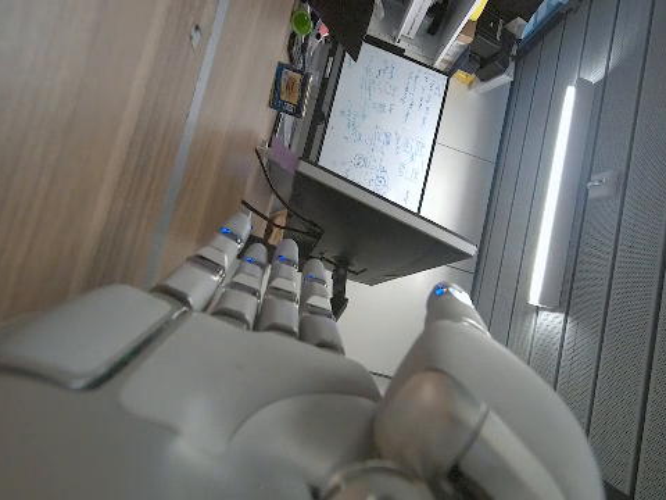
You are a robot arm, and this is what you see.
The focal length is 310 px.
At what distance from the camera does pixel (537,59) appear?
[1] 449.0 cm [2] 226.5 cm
[2] 226.5 cm

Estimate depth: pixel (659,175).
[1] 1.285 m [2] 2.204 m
[1] 1.285 m

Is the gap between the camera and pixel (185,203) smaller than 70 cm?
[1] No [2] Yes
[2] Yes

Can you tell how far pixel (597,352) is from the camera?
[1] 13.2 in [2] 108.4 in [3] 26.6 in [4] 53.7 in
[4] 53.7 in

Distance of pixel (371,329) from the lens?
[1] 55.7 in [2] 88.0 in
[2] 88.0 in

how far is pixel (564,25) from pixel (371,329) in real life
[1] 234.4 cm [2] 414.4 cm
[1] 234.4 cm

